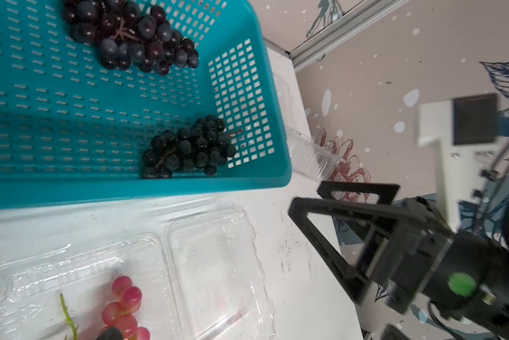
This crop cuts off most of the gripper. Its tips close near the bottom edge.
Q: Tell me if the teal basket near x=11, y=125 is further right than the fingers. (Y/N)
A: N.
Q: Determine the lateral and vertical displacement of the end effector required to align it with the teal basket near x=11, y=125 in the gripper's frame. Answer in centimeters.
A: 20.6 cm left, 3.2 cm up.
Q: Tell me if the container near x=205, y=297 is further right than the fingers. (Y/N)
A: N.
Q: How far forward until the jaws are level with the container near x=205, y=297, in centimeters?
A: Roughly 17.9 cm.
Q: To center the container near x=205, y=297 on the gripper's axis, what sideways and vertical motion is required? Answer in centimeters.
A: 5.6 cm left, 18.0 cm down.
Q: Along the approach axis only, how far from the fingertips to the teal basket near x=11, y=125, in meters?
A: Roughly 0.163 m.
